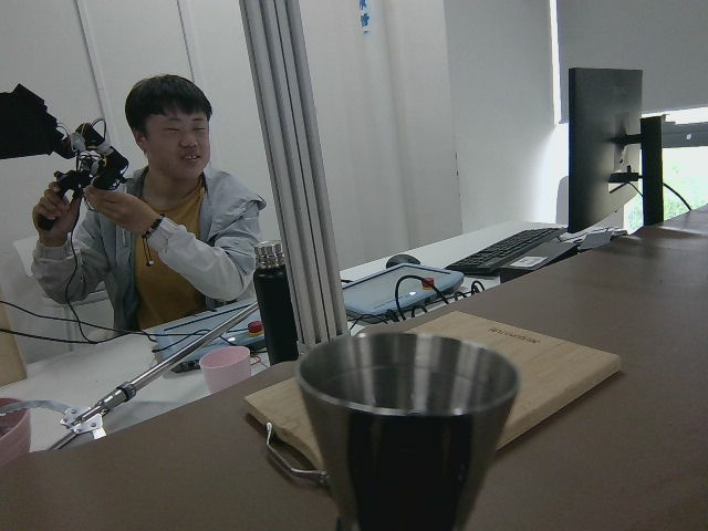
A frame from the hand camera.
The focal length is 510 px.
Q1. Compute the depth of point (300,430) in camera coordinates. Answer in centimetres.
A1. 47.9 cm

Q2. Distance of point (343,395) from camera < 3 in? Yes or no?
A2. no

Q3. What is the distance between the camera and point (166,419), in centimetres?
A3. 56.9 cm

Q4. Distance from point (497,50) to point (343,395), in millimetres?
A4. 2807 mm

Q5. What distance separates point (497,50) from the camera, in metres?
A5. 2.590 m

